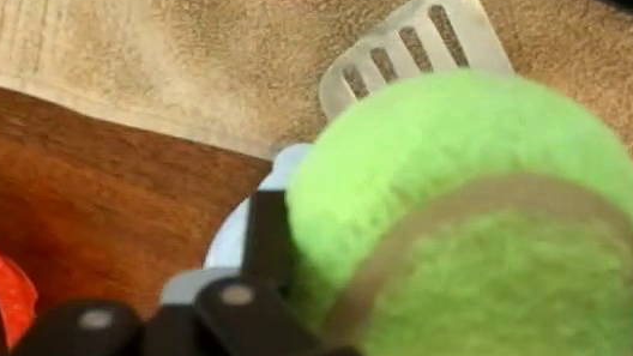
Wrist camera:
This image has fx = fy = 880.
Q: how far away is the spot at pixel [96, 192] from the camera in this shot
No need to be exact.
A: 37 cm
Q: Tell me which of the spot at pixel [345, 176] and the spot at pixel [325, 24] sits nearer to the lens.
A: the spot at pixel [345, 176]
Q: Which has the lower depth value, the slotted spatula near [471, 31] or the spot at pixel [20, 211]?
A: the slotted spatula near [471, 31]
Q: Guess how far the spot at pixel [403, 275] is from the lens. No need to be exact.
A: 13 cm
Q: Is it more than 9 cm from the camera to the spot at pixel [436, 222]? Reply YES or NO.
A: YES
